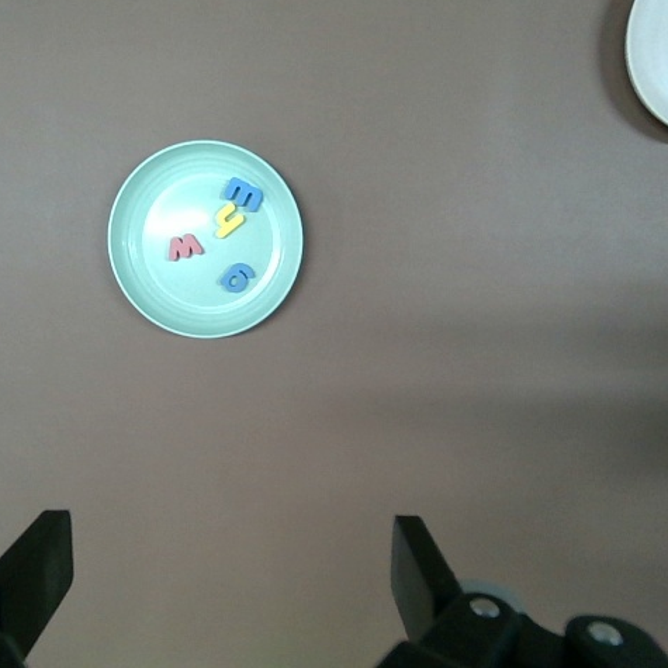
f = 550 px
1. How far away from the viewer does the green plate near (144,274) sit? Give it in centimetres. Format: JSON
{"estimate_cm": 57.8}
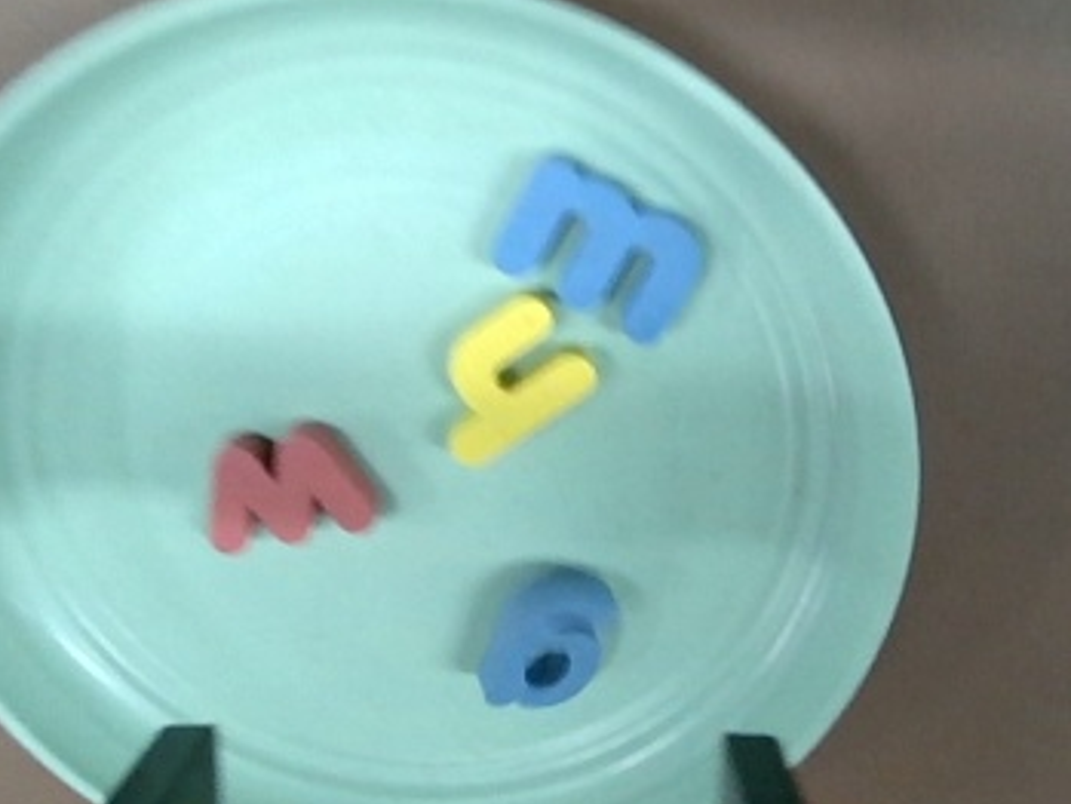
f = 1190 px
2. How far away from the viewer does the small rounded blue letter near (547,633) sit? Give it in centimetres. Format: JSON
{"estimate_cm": 25.4}
